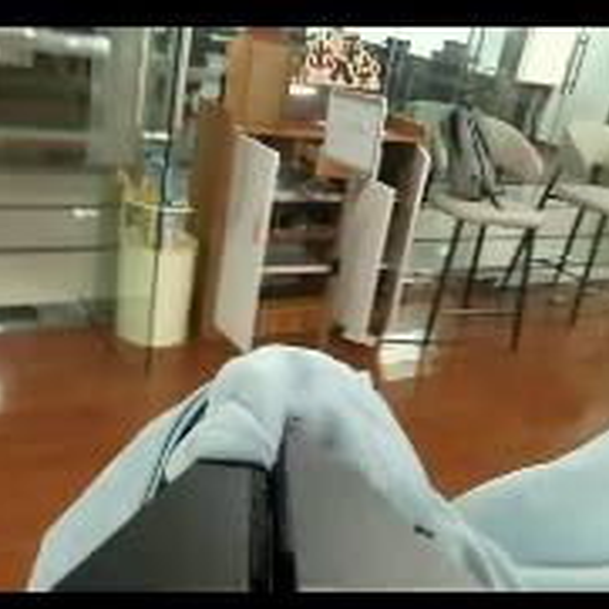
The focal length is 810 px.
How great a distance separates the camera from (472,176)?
3095 millimetres

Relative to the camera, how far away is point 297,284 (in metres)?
3.040

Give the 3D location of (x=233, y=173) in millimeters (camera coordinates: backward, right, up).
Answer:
(-2684, -234, 435)

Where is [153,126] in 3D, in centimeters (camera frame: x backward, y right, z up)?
(-266.4, -49.9, 58.8)

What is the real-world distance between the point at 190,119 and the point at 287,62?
0.389 m

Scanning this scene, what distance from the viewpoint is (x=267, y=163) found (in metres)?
2.564

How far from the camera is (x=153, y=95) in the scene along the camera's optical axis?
262.2 centimetres

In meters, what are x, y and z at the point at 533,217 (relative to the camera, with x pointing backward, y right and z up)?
(-3.240, 0.906, 0.347)

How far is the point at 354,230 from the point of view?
2895mm

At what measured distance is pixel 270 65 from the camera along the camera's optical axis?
8.278 feet

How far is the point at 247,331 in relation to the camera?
2.829 meters

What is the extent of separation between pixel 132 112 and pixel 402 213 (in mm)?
1020

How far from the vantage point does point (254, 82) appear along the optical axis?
2517mm

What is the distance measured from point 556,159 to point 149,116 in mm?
1977

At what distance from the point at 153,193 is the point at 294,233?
1.681 ft

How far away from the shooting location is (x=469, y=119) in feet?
9.997
